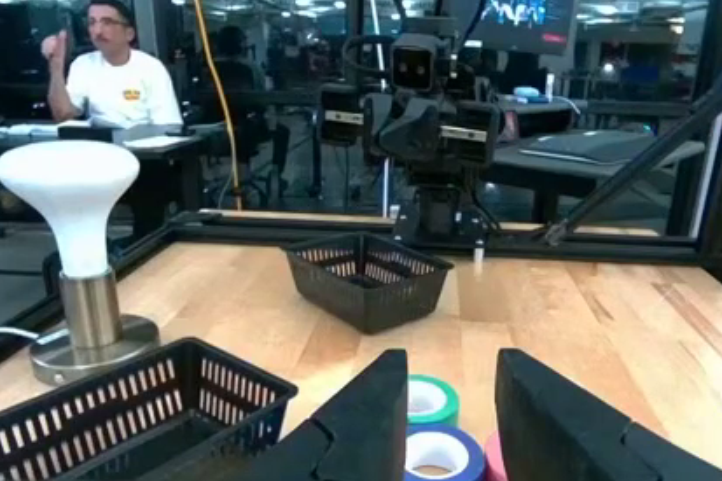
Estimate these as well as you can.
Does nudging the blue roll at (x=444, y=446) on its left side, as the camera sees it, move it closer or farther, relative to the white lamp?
farther

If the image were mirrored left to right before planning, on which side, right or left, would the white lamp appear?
right

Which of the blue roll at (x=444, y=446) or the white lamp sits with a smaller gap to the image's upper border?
the white lamp

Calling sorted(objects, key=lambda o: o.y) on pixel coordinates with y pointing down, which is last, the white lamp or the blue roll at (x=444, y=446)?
the blue roll

